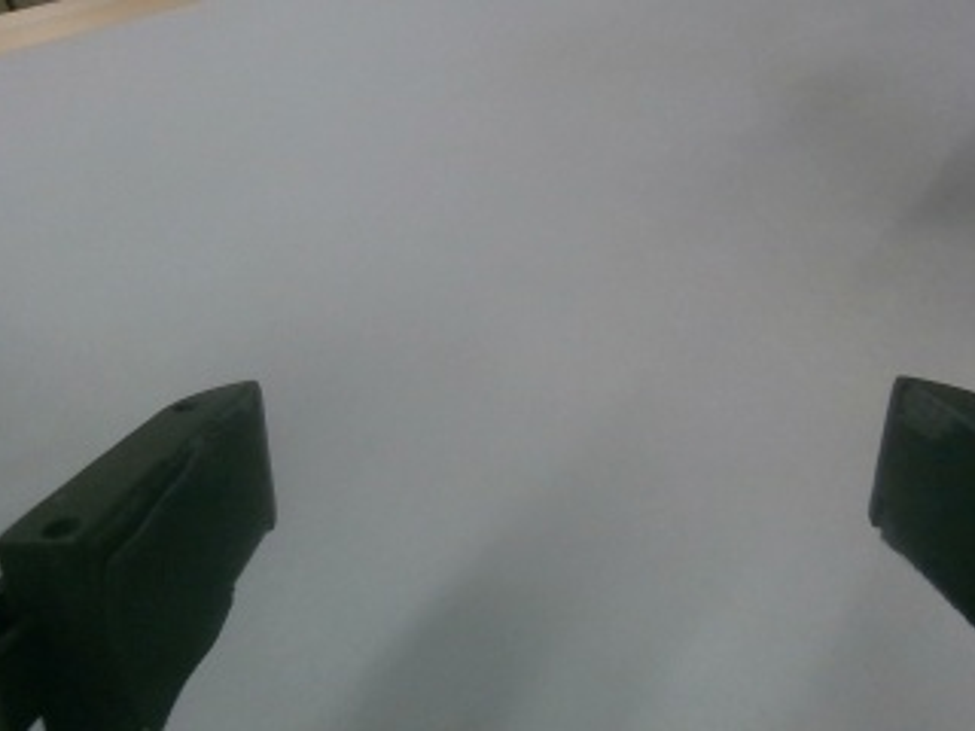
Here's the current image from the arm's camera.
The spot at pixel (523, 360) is 0.000 m above the table.
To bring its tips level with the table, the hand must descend 0.058 m.
